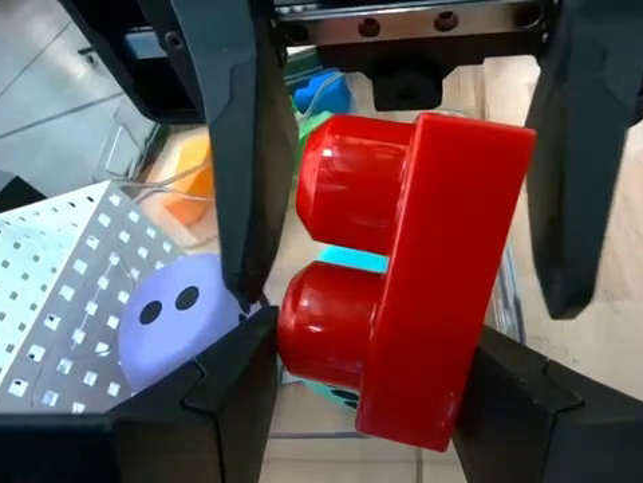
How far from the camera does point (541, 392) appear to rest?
6.3cm

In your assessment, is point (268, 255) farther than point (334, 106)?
No

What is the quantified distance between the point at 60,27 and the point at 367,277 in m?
6.364

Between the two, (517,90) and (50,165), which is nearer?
(517,90)

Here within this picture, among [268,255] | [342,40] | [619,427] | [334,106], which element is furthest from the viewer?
[334,106]

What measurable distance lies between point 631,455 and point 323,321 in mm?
51

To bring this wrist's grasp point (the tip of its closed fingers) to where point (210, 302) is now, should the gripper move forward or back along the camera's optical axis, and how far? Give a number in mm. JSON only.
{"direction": "forward", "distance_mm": 145}

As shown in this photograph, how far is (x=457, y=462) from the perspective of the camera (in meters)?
0.228

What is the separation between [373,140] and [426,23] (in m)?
0.053

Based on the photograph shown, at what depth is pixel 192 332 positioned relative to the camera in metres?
0.245

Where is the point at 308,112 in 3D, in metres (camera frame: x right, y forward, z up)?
(-0.011, 0.372, 0.111)

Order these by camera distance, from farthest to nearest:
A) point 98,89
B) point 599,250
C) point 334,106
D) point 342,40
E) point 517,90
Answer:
point 98,89 → point 334,106 → point 517,90 → point 342,40 → point 599,250

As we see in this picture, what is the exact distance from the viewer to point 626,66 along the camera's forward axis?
7.9 centimetres

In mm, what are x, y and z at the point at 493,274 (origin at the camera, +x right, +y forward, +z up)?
(29, 72, -5)

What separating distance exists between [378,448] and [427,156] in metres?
0.223

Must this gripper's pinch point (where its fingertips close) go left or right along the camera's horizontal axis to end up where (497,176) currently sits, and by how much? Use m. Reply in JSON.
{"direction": "right", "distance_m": 0.019}

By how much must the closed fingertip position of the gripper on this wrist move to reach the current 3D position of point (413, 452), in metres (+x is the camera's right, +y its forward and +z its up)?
(0.042, 0.129, -0.097)

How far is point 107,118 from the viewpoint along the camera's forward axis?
321.7 centimetres

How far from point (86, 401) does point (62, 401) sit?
17 mm

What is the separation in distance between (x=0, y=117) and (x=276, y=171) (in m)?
5.493

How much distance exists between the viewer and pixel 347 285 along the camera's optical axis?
0.087m

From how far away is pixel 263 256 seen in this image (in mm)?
91

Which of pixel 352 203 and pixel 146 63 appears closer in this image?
pixel 352 203

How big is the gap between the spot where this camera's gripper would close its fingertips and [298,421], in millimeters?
194

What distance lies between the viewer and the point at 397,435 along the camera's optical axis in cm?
8.5

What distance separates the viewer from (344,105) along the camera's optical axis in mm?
437

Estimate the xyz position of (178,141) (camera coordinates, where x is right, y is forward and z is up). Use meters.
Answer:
(-0.187, 0.565, 0.130)
